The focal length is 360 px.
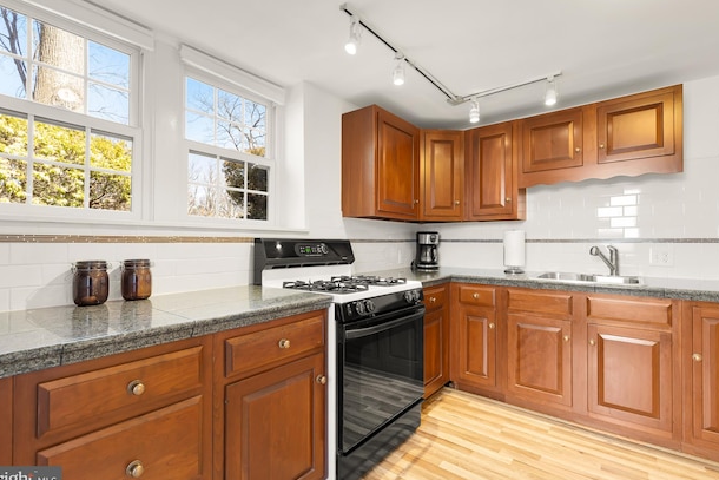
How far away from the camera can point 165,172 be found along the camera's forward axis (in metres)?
1.89

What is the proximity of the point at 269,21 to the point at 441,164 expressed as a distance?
1785 mm

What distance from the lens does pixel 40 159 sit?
1543 millimetres

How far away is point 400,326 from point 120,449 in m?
1.39

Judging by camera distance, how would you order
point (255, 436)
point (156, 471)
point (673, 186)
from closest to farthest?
1. point (156, 471)
2. point (255, 436)
3. point (673, 186)

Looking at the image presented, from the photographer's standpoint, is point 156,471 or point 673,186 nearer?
point 156,471

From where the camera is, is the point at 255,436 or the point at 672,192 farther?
the point at 672,192

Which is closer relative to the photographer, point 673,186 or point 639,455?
point 639,455

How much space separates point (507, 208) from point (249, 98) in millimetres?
2085

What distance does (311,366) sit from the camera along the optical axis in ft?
5.28

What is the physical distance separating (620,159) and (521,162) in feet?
2.05

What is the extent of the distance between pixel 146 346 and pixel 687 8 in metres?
2.62

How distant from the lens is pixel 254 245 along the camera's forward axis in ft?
7.26

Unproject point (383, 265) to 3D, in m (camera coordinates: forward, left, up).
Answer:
(3.19, -0.21, -0.23)

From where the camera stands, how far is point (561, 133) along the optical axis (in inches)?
105

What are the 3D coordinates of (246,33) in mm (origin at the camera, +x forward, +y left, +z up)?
(1904, 590, 1080)

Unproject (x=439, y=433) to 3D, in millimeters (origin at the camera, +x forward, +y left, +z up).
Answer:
(2222, -486, -1181)

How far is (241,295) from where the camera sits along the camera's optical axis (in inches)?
69.4

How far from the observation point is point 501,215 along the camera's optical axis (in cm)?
294

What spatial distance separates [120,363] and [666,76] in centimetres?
329

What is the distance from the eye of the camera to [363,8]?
1682 mm

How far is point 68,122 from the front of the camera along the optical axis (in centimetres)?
162

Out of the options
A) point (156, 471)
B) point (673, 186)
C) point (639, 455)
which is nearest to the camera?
point (156, 471)
